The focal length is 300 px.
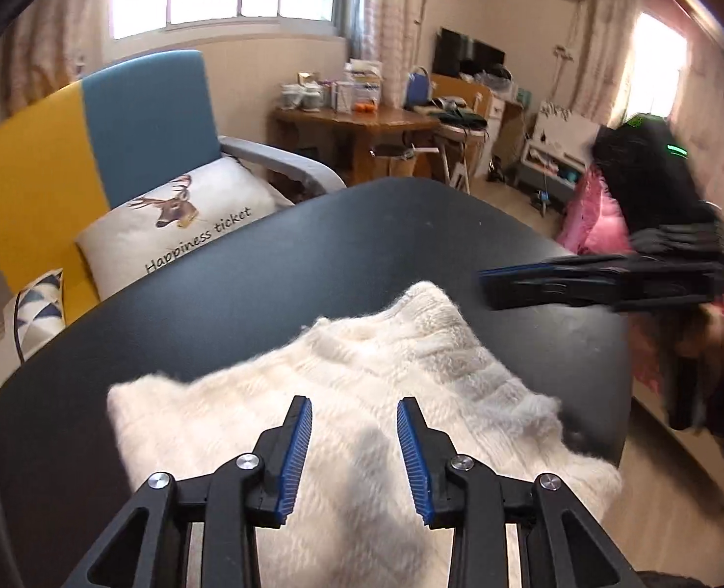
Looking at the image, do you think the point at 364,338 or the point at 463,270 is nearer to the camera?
the point at 364,338

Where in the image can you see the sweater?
(353,372)

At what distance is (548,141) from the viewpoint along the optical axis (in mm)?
1979

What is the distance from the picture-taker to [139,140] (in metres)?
0.570

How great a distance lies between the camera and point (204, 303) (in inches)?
11.77

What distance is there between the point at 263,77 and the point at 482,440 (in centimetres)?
139.2

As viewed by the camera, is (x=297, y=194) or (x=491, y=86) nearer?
(x=297, y=194)

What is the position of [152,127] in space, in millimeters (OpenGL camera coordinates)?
(-561, 476, -585)

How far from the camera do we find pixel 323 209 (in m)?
0.468

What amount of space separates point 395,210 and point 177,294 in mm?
350

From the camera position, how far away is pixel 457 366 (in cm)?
19.3

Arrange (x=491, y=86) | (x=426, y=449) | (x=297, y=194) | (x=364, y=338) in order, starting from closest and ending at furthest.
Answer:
(x=426, y=449)
(x=364, y=338)
(x=297, y=194)
(x=491, y=86)

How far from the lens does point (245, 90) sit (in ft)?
3.172

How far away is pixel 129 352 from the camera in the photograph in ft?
0.788

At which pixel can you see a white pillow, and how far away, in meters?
[181,224], 0.574 meters

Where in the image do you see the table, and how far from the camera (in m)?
[402,234], 0.429 m

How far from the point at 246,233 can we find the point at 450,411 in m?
0.357

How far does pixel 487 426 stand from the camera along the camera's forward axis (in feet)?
0.522

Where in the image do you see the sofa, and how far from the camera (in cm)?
(147, 117), 56.1 cm

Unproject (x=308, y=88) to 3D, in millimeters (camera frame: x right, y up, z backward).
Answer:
(-205, 847, -1007)

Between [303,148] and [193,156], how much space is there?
63.5cm
